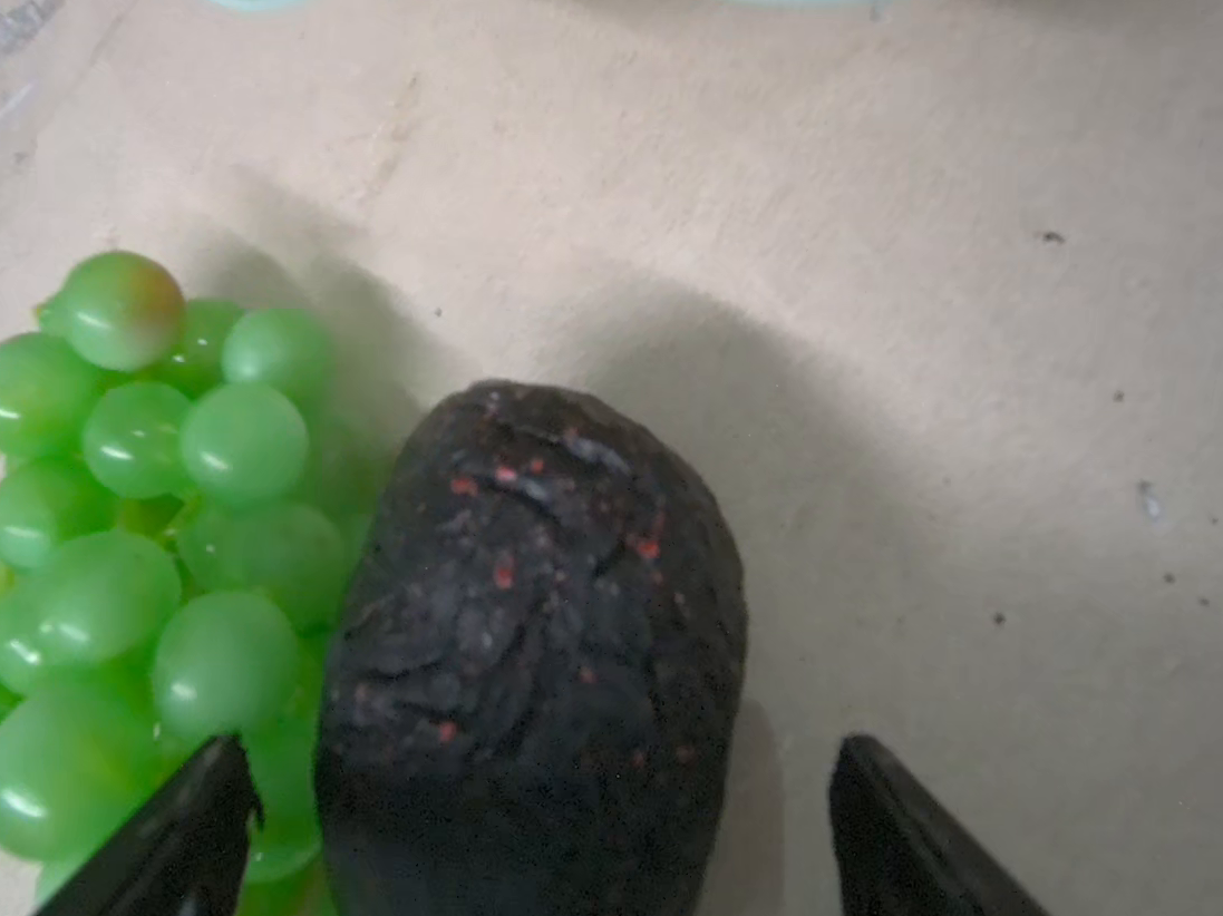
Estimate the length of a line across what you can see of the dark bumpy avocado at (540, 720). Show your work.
Physical size ~ 4.7 cm
Edge pixels: (324, 694), (728, 744)
Size in the image = sqrt((728 - 324)**2 + (744 - 694)**2) = 407 px
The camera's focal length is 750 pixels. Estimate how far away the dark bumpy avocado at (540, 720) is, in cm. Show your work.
Depth = focal length * physical size / size in the image = 750 * 4.7 / 407 = 8.7 cm
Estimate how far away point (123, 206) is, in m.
0.176
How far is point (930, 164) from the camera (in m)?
0.116
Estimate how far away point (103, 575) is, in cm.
10.1
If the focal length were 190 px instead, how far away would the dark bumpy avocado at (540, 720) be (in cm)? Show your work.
Depth = focal length * physical size / size in the image = 190 * 4.7 / 407 = 2.2 cm
